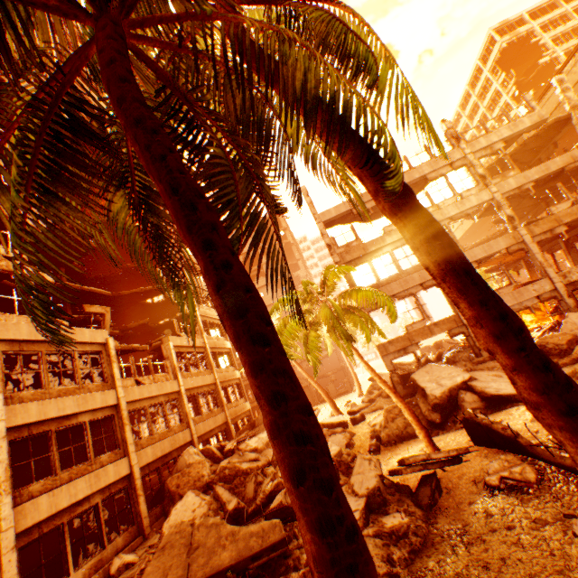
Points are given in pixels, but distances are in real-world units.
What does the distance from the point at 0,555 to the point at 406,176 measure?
930 inches

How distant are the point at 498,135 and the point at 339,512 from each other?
23398mm

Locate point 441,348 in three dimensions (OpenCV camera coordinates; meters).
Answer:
(16.55, 6.43, 31.42)

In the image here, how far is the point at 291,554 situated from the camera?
7602mm

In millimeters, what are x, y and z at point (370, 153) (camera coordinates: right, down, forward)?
(732, -1210, 2590)

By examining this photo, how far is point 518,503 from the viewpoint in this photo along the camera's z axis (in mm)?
6699

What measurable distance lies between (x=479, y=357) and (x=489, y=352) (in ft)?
52.3

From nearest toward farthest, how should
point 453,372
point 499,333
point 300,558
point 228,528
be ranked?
point 499,333 → point 300,558 → point 228,528 → point 453,372

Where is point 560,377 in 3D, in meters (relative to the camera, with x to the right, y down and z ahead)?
(2.15, 0.70, 2.29)

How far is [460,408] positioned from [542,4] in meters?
67.3

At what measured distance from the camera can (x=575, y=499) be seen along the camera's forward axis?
6254mm

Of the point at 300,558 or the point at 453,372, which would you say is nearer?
the point at 300,558

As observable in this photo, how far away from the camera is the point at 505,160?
17.6 metres

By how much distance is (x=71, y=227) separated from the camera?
19.3 meters

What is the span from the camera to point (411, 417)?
10.8 m

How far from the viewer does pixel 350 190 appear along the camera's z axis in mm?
6262

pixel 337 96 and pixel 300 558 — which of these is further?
pixel 300 558

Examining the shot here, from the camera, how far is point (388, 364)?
650 inches

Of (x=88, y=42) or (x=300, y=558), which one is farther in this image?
(x=300, y=558)

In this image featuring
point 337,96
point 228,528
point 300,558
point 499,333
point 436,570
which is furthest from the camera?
point 228,528

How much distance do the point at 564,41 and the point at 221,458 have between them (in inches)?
2744

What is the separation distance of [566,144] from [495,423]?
114 feet

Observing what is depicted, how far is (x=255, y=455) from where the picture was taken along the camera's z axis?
14.3 m
